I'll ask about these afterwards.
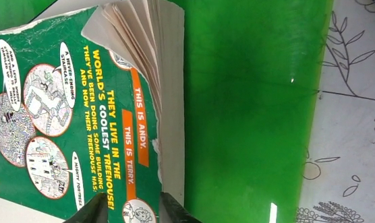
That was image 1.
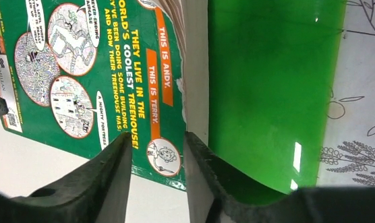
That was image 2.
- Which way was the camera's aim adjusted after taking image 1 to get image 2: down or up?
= down
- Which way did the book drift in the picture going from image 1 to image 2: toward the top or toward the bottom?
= toward the top
